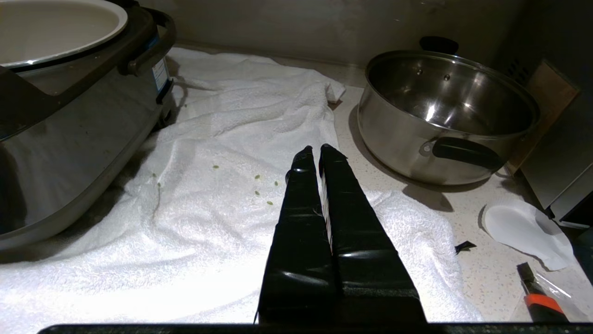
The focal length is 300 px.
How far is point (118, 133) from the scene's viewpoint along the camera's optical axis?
1.129 ft

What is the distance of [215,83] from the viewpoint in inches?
22.29

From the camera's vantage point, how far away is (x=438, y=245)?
0.296m

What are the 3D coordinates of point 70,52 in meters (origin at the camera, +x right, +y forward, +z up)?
(-0.222, 0.288, 0.114)

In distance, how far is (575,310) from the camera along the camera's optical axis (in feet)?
1.091

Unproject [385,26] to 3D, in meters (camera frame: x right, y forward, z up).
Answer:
(0.177, 0.593, 0.285)

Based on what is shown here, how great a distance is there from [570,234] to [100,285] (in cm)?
56.9

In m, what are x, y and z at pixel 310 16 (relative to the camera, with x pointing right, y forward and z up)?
(0.026, 0.604, 0.309)

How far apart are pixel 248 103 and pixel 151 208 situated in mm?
253

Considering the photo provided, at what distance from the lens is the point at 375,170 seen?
0.466m

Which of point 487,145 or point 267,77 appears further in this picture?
point 267,77

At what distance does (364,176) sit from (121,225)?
330mm

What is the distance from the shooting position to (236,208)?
1.235ft

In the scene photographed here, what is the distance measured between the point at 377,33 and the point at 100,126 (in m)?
0.528

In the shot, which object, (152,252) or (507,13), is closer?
(152,252)

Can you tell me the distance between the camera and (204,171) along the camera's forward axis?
1.366 ft

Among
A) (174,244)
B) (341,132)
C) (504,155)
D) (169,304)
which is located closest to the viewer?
(169,304)

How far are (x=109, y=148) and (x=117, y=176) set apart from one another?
0.239 feet

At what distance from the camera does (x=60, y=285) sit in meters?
0.290

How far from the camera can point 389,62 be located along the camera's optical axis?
518mm

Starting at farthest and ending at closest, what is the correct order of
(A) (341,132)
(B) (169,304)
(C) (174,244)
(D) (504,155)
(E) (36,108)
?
(A) (341,132)
(D) (504,155)
(C) (174,244)
(B) (169,304)
(E) (36,108)

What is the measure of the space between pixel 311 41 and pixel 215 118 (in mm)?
295

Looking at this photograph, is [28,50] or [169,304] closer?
[169,304]
